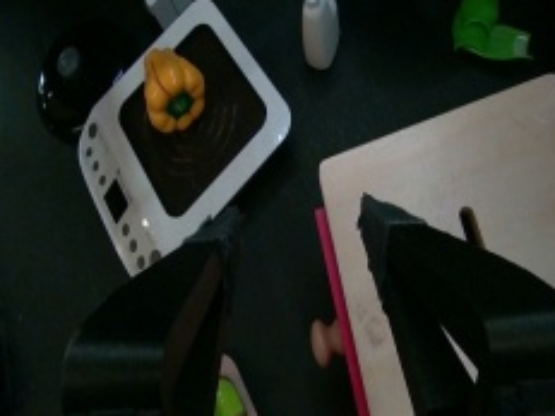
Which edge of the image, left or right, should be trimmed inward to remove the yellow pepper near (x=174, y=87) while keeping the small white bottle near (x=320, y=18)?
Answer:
Left
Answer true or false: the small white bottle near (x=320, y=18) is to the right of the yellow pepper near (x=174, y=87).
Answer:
True
